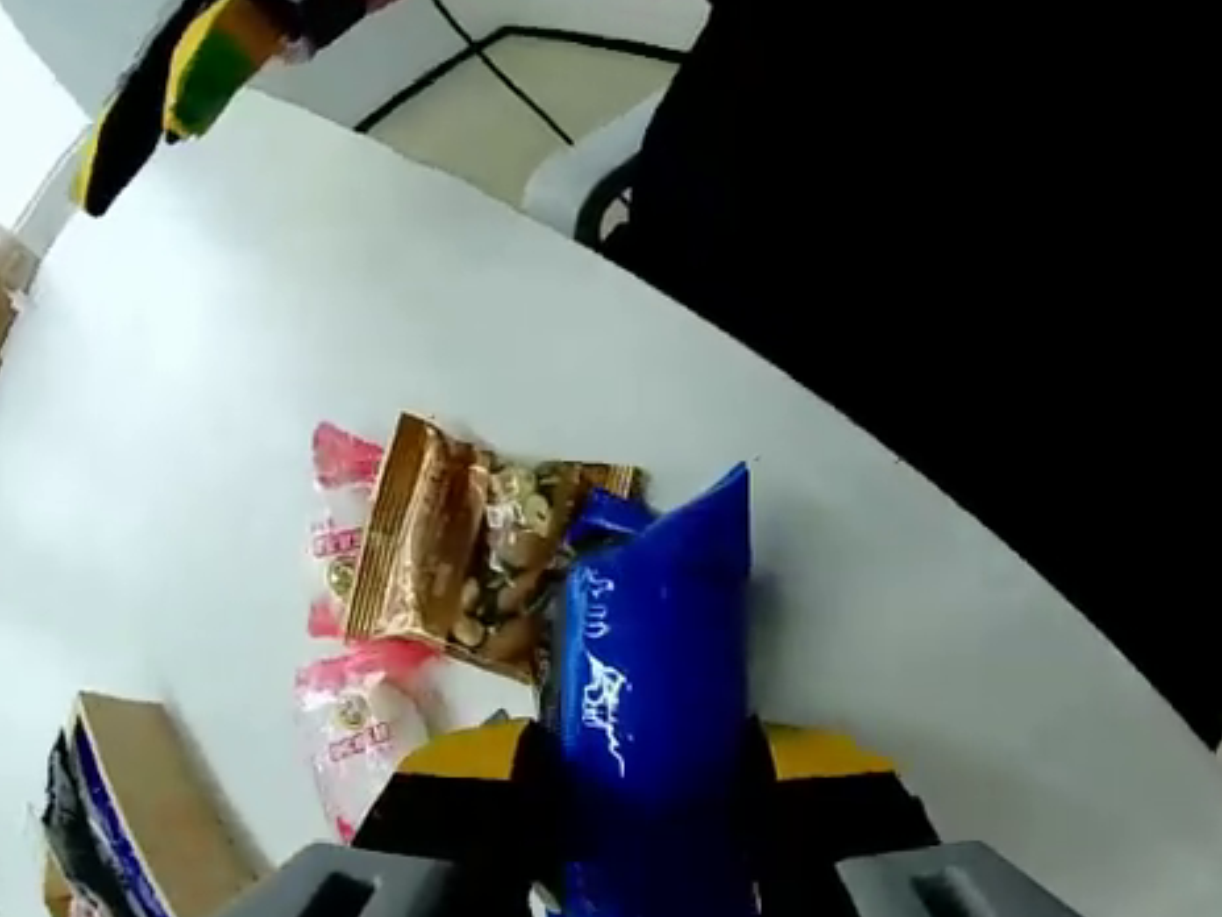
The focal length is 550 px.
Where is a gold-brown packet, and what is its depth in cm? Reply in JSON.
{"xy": [464, 554], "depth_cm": 13.8}
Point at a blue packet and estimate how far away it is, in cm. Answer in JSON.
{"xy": [659, 915], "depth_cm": 7.5}
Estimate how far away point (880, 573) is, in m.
0.129
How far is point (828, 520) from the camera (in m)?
0.137
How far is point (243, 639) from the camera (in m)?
0.159
